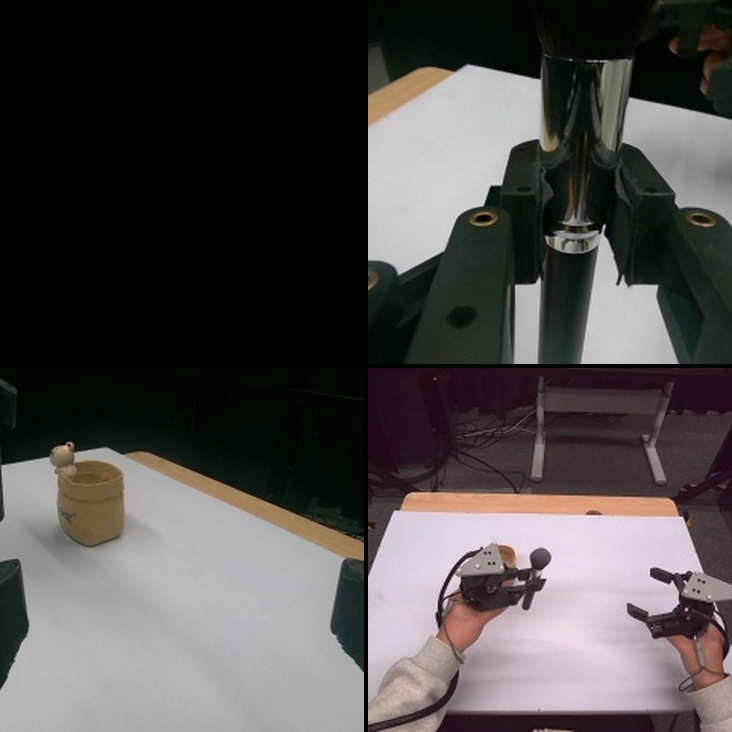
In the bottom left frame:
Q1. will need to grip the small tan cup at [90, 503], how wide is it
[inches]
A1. The small tan cup at [90, 503]: about 2.9 inches.

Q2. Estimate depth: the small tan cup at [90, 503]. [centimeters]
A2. It's about 35.2 centimeters away.

